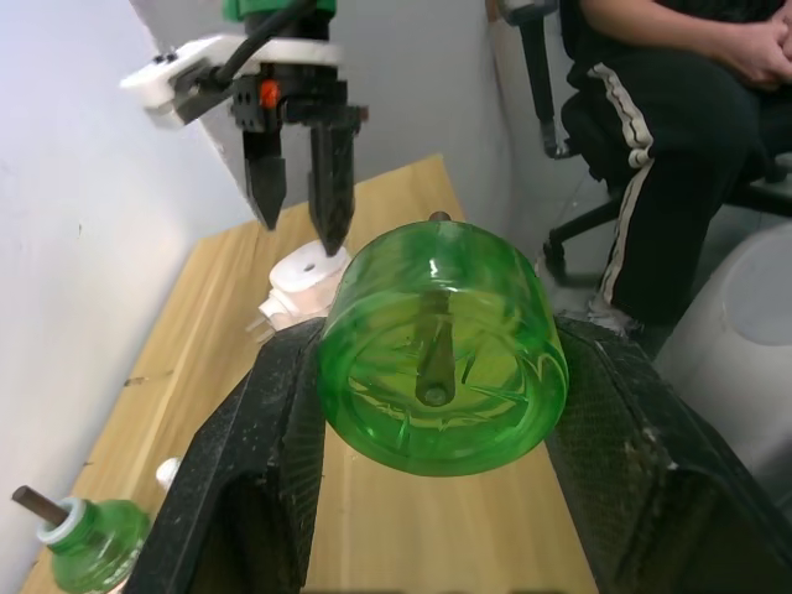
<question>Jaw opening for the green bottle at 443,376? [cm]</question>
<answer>3.9 cm</answer>
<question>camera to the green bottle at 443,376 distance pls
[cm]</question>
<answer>7.9 cm</answer>
